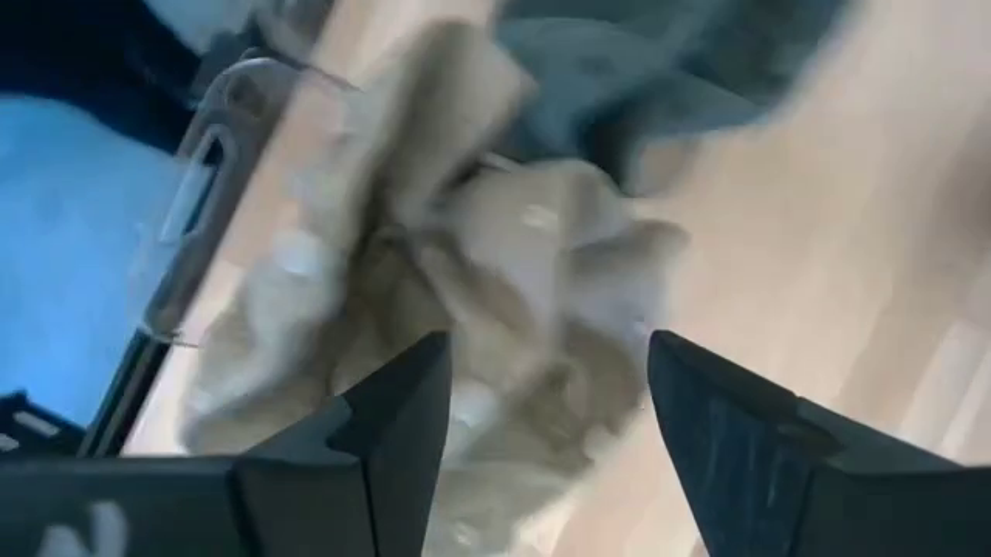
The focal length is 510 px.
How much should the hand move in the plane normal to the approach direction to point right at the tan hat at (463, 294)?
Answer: left: 2.2cm, then down: 2.6cm
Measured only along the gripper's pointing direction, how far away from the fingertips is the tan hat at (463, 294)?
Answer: 10.3cm
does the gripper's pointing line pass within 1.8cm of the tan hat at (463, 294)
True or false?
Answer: false
